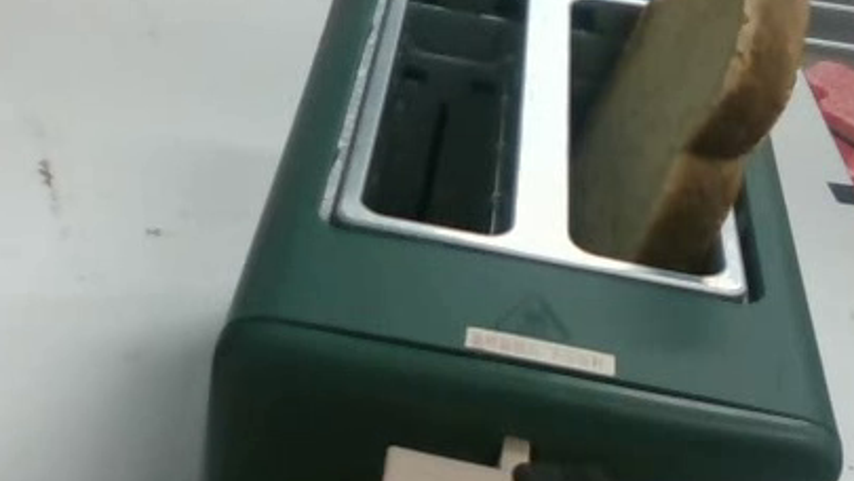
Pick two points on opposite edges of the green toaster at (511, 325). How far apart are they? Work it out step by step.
Physical size ≈ 12.3 cm
Endpoints: (234, 297), (819, 358)
Size in the image = √((819 - 234)² + (358 - 297)²) = 588 px
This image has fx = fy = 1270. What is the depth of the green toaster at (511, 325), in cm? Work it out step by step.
Distance = focal length × physical size / size in the image = 1270 × 12.3 / 588 = 26.6 cm
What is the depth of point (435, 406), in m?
0.251
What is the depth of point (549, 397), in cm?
24.9
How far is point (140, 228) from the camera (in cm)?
53.7
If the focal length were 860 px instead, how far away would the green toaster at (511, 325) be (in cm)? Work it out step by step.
Distance = focal length × physical size / size in the image = 860 × 12.3 / 588 = 18.0 cm
